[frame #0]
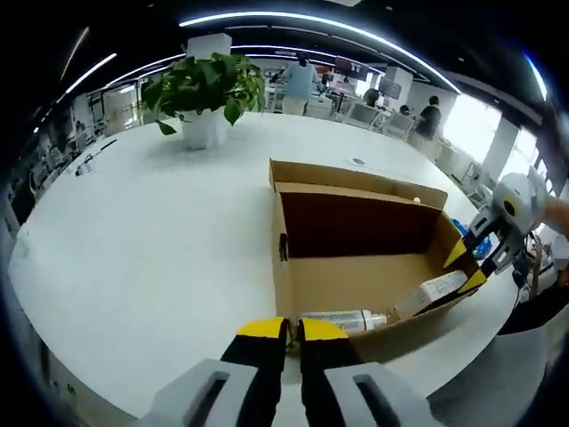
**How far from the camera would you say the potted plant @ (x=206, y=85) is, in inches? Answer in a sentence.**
Looking through the camera, the potted plant @ (x=206, y=85) is about 11.8 in away.

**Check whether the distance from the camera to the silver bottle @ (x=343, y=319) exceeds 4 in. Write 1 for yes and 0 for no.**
1

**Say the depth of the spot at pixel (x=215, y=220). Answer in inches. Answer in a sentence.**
The estimated depth of the spot at pixel (x=215, y=220) from the camera is 11.2 in.

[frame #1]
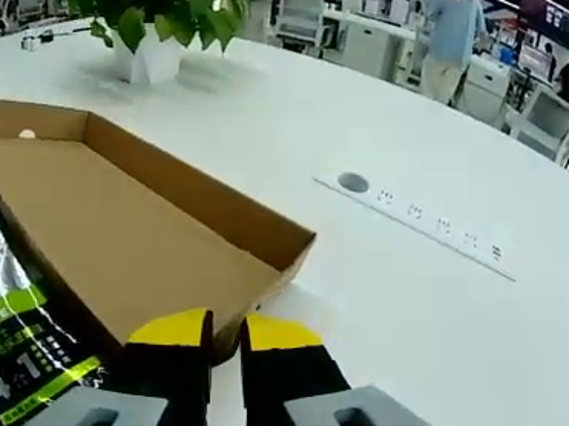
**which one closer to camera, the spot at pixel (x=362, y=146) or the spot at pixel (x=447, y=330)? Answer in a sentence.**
Between the spot at pixel (x=362, y=146) and the spot at pixel (x=447, y=330), the one that comes first in depth is the spot at pixel (x=447, y=330).

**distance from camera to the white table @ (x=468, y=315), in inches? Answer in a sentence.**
The distance from the camera to the white table @ (x=468, y=315) is 10.5 in.

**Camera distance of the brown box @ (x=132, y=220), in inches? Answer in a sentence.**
The brown box @ (x=132, y=220) has a depth from the camera of 9.0 in.

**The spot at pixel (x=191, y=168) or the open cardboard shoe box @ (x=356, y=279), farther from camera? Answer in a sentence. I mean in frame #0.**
Between the spot at pixel (x=191, y=168) and the open cardboard shoe box @ (x=356, y=279), the greater distance from the camera belongs to the spot at pixel (x=191, y=168).

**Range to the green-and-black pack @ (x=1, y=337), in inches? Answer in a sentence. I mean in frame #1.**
Along the camera's viewing axis, the green-and-black pack @ (x=1, y=337) is 4.4 in out.

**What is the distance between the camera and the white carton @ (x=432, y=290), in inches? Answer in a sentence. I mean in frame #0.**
The depth of the white carton @ (x=432, y=290) is 6.6 in.

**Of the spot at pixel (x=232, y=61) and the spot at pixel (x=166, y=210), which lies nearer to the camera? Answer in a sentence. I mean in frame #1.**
Looking at the spot at pixel (x=232, y=61) and the spot at pixel (x=166, y=210), the camera sits closer to the spot at pixel (x=166, y=210).

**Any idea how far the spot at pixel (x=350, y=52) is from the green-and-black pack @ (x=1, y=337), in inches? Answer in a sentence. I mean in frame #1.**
The spot at pixel (x=350, y=52) and the green-and-black pack @ (x=1, y=337) sit about 125.0 in from each other.

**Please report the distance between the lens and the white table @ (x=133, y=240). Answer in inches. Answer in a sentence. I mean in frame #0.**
The range from the camera to the white table @ (x=133, y=240) is 8.9 in.

